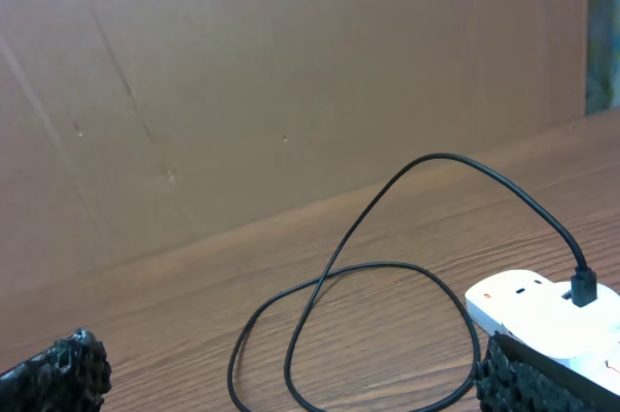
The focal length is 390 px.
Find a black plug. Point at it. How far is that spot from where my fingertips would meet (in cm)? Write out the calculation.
Where the fingertips would meet: at (298, 352), depth ~ 9.5 cm
Black plug: at (585, 277), depth ~ 24.3 cm
Ahead = object depth - fingertip depth = 24.3 - 9.5 = 14.8 cm
Right of the fingertips ~ 18.3 cm
Down from the fingertips ~ 0.7 cm
Total distance = sqrt(ahead**2 + right**2 + down**2) = sqrt(14.8**2 + 18.3**2 + 0.7**2) = 23.5 cm
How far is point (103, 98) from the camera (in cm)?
55.8
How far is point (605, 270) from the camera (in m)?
0.320
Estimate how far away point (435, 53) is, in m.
0.560
